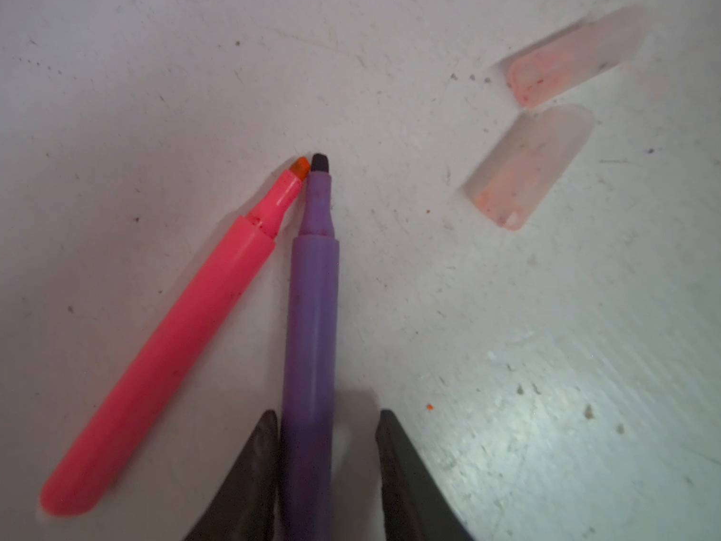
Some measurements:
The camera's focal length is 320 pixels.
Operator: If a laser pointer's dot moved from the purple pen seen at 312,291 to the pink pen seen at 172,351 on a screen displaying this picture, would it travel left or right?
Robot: left
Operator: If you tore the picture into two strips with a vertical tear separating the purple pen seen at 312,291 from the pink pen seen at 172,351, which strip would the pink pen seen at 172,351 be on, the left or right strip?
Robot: left
